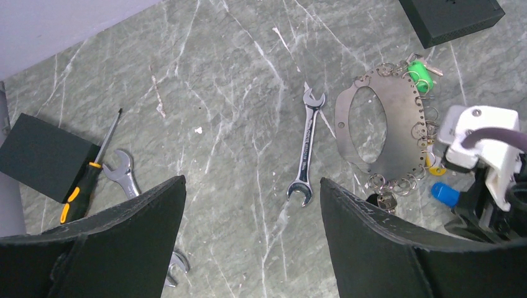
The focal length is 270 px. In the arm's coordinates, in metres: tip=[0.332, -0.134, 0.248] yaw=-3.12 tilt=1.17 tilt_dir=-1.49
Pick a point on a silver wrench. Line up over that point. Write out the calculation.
Silver wrench: at (307, 146)
Spot straight below the gripper: (283, 210)
Gap right in the image ≈ 0.037 m
Gap up in the image ≈ 0.089 m
Image right, in the arm's axes = (cos(yaw), sin(yaw)) = (cos(-3.12), sin(-3.12)) = (-1.000, -0.022)
Image up, in the arm's axes = (-sin(yaw), cos(yaw)) = (0.022, -1.000)
Move = gap right · image right + gap up · image up = 0.037 · (-1.000, -0.022) + 0.089 · (0.022, -1.000) = (-0.035, -0.090) m
Target = tip + move = (0.332, -0.134) + (-0.035, -0.090) = (0.297, -0.224) m
Distance to move = √((-0.035)² + (-0.090)²) = 0.097 m
Lined up before moving (within 0.02 m)? 0.097 ≥ 0.02, so no
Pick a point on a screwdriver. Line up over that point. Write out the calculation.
Screwdriver: at (93, 171)
Spot straight below the gripper: (283, 210)
Gap right in the image ≈ -0.294 m
Gap up in the image ≈ 0.059 m
Image right, in the arm's axes = (cos(yaw), sin(yaw)) = (cos(-3.12), sin(-3.12)) = (-1.000, -0.022)
Image up, in the arm's axes = (-sin(yaw), cos(yaw)) = (0.022, -1.000)
Move = gap right · image right + gap up · image up = -0.294 · (-1.000, -0.022) + 0.059 · (0.022, -1.000) = (0.295, -0.053) m
Target = tip + move = (0.332, -0.134) + (0.295, -0.053) = (0.627, -0.187) m
Distance to move = √(0.295² + (-0.053)²) = 0.300 m
Lined up before moving (within 0.02 m)? 0.300 ≥ 0.02, so no
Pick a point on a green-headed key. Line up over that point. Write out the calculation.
Green-headed key: at (421, 71)
Spot straight below the gripper: (283, 210)
Gap right in the image ≈ 0.202 m
Gap up in the image ≈ 0.192 m
Image right, in the arm's axes = (cos(yaw), sin(yaw)) = (cos(-3.12), sin(-3.12)) = (-1.000, -0.022)
Image up, in the arm's axes = (-sin(yaw), cos(yaw)) = (0.022, -1.000)
Move = gap right · image right + gap up · image up = 0.202 · (-1.000, -0.022) + 0.192 · (0.022, -1.000) = (-0.198, -0.196) m
Target = tip + move = (0.332, -0.134) + (-0.198, -0.196) = (0.134, -0.330) m
Distance to move = √((-0.198)² + (-0.196)²) = 0.279 m
Lined up before moving (within 0.02 m)? 0.279 ≥ 0.02, so no
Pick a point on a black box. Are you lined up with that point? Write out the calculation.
Black box: at (43, 155)
Spot straight below the gripper: (283, 210)
Gap right in the image ≈ -0.378 m
Gap up in the image ≈ 0.083 m
Image right, in the arm's axes = (cos(yaw), sin(yaw)) = (cos(-3.12), sin(-3.12)) = (-1.000, -0.022)
Image up, in the arm's axes = (-sin(yaw), cos(yaw)) = (0.022, -1.000)
Move = gap right · image right + gap up · image up = -0.378 · (-1.000, -0.022) + 0.083 · (0.022, -1.000) = (0.380, -0.075) m
Target = tip + move = (0.332, -0.134) + (0.380, -0.075) = (0.712, -0.209) m
Distance to move = √(0.380² + (-0.075)²) = 0.387 m
Lined up (within 0.02 m)? 0.387 ≥ 0.02, so no
